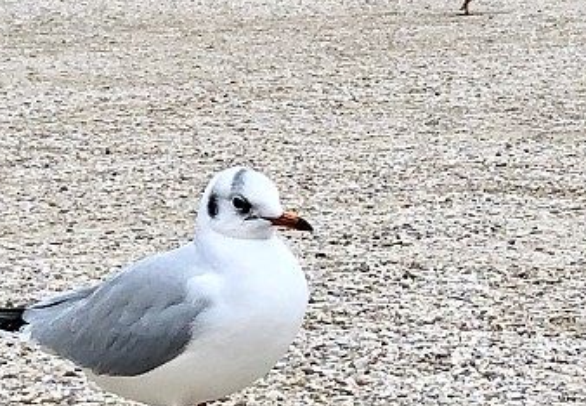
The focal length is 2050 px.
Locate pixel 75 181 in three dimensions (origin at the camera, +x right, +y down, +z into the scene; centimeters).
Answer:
(-65, -6, 617)

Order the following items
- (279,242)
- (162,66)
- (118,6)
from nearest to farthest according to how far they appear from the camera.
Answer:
(279,242), (162,66), (118,6)

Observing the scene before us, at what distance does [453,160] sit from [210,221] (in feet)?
11.0

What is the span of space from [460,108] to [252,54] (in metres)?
2.05

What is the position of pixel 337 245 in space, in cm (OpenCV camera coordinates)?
(11, 11, 520)

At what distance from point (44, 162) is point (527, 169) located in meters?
1.53

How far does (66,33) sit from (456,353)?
21.4ft

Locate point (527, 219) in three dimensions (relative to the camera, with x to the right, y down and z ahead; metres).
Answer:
(0.62, 0.04, 5.44)

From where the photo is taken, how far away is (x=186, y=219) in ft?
18.2

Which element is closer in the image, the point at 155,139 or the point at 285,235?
the point at 285,235

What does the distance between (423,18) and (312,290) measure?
22.2ft

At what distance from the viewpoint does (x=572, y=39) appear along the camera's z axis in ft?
33.0

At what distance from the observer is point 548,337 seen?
4.25 metres

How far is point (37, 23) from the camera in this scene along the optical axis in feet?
35.8

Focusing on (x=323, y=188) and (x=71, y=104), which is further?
(x=71, y=104)

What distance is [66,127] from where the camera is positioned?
7.27 metres

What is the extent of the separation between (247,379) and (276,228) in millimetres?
250

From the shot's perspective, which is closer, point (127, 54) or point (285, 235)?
point (285, 235)

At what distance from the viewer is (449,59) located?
30.2ft

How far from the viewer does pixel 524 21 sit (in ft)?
36.3

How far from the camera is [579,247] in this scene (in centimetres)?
508

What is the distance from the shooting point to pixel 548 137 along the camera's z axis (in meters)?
6.83

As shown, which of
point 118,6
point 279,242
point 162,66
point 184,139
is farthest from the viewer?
point 118,6
